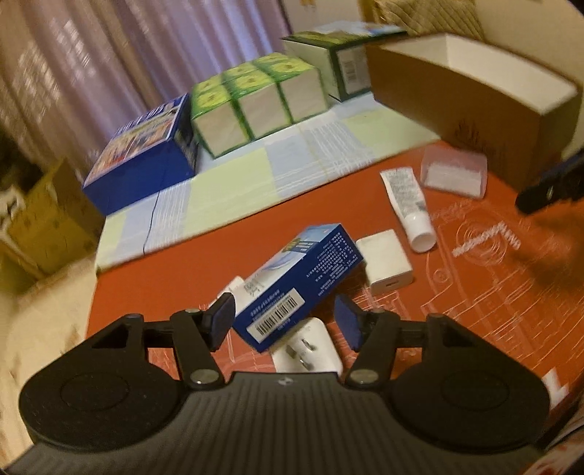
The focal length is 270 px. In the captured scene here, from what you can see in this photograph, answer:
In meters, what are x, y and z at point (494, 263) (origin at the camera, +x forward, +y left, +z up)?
(0.213, -0.209, -0.031)

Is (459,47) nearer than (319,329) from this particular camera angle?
No

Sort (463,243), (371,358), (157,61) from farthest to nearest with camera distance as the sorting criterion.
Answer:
(157,61) → (463,243) → (371,358)

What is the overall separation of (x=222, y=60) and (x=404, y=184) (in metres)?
1.339

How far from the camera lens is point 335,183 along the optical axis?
35.5 centimetres

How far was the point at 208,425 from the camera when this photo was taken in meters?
0.043

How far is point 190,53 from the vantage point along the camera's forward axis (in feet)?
3.746

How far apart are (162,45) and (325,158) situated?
50.64 inches

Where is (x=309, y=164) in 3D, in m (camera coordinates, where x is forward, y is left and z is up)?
(0.391, -0.034, 0.099)

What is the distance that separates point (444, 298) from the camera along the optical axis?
0.213 meters

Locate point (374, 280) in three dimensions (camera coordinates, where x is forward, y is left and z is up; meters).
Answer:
(0.222, -0.076, -0.041)

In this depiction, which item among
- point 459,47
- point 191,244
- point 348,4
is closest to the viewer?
point 191,244

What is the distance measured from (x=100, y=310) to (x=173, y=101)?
503 mm

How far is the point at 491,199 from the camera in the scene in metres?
0.258

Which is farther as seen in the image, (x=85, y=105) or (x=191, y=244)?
(x=85, y=105)

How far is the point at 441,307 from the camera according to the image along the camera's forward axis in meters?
0.209

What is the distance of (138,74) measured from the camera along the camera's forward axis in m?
1.080

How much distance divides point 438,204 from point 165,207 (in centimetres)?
41.3

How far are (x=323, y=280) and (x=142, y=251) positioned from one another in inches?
11.79

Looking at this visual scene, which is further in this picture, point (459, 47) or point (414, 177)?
point (459, 47)

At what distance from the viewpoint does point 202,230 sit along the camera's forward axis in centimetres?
36.8

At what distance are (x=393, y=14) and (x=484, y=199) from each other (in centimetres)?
60.5

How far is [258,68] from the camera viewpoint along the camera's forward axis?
50.9 cm
